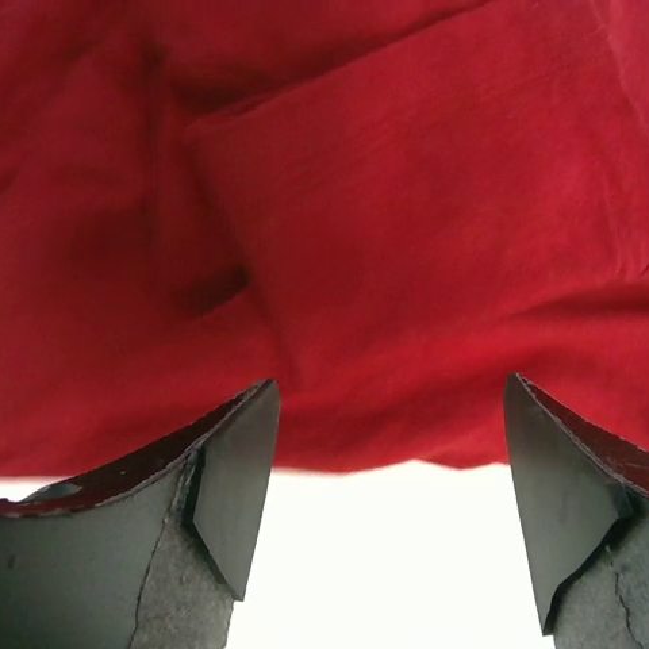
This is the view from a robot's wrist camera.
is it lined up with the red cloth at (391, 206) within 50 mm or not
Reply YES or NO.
YES
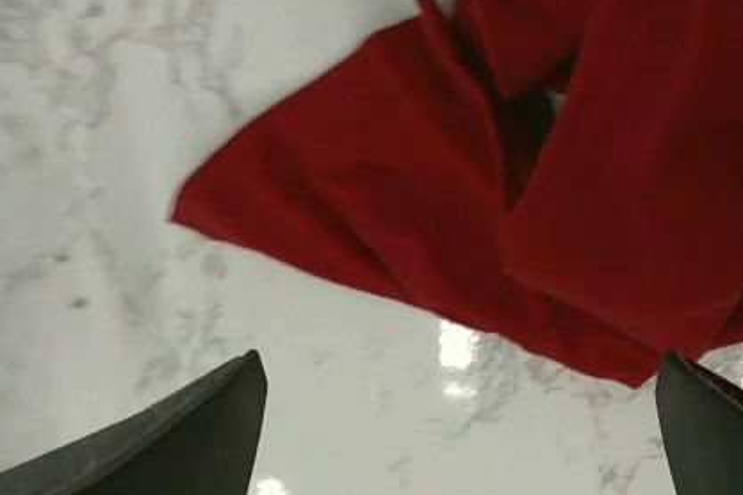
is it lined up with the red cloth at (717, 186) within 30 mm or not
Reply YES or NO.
NO
